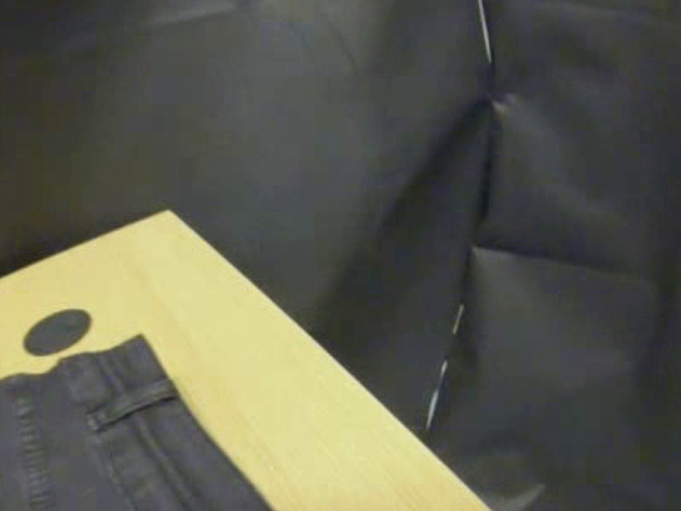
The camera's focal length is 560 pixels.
The spot at (x=551, y=48) appears at a camera distance of 52 centimetres.
From the viewpoint, the spot at (x=562, y=415) is farther than the spot at (x=348, y=194) by approximately 16 centimetres.
Relative to the camera, the spot at (x=374, y=474) sits at a depth of 20 centimetres.
The estimated depth of the spot at (x=632, y=284) from the camera is 59 centimetres.
The distance from the camera to the spot at (x=462, y=61) is 55 centimetres.
Looking through the camera, the spot at (x=362, y=194) is about 56 centimetres away.
The spot at (x=348, y=194) lies at a distance from the spot at (x=551, y=48) of about 30 centimetres.
